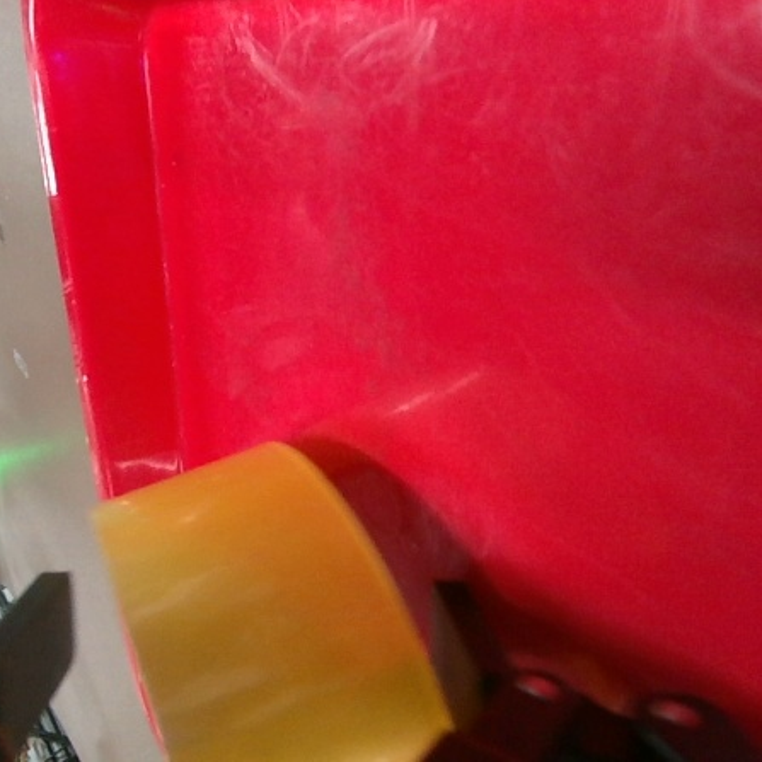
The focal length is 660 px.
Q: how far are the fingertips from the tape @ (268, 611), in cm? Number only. 4.7
